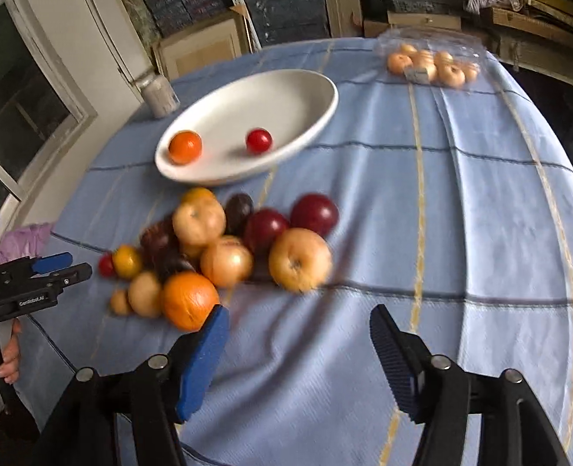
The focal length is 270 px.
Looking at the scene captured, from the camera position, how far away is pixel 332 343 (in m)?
0.174

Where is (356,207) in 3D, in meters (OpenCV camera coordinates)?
(0.062, -0.023, 0.233)

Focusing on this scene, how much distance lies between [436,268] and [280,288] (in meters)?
0.125

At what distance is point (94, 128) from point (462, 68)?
5.149 feet

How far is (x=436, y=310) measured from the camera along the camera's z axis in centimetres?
16.4

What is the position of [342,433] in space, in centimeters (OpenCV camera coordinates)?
(3.5, 13.2, 13.8)

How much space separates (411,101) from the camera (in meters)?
0.302

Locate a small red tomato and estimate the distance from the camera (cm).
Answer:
[258, 140], 27.9 cm

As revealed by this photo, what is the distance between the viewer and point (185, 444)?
153 millimetres

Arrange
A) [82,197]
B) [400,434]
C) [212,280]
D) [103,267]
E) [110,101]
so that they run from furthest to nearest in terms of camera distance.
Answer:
[110,101]
[82,197]
[103,267]
[212,280]
[400,434]

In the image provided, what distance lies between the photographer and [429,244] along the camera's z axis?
7.61 inches

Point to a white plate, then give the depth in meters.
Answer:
[268, 100], 0.377 meters

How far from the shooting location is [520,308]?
139 millimetres

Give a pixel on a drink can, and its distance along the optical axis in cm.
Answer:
(158,96), 44.8 cm

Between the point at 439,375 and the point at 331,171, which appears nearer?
the point at 439,375

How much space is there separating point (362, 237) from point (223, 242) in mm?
113

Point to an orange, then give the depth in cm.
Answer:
(190, 300), 18.4 cm

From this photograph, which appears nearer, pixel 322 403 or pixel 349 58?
pixel 322 403

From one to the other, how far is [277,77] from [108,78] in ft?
4.482

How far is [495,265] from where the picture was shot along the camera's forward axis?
6.45 inches

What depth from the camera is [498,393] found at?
5.1 centimetres
